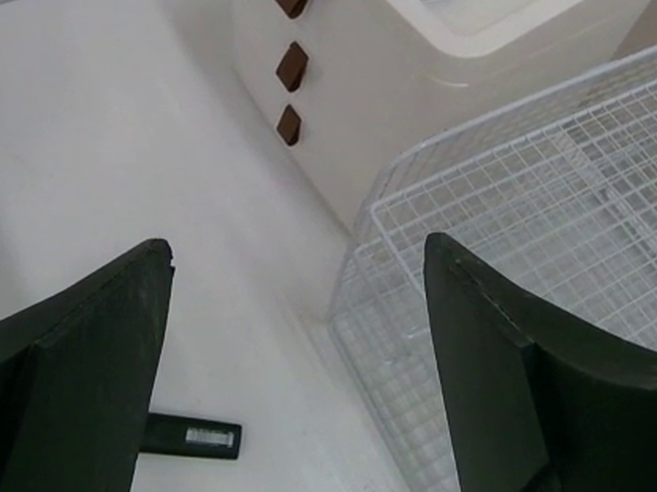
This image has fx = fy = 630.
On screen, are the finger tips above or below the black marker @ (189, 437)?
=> Above.
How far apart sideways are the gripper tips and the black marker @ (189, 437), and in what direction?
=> Left 8.6 cm.
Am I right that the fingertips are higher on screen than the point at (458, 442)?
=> Yes.
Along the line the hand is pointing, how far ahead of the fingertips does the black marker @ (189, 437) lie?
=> 5.6 cm.
